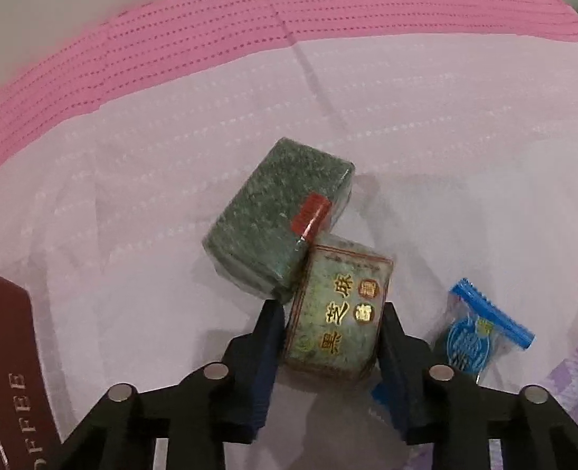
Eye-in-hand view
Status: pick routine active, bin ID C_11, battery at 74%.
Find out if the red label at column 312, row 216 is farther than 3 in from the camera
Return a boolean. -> true
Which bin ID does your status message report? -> The status message reports bin ID C_11.
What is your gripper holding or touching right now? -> My gripper's black fingers appear to be closed around a small greenish packet with yellow markings.
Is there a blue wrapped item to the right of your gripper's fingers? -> Yes, there is.
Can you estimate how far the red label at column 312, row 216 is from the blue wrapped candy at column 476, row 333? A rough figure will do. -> About 3 in apart.
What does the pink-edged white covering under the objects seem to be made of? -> Thin fabric or paper-like material
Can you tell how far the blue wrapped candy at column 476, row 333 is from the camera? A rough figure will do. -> Looks like 4 in.
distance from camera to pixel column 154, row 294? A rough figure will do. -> Its depth is about 5 in.
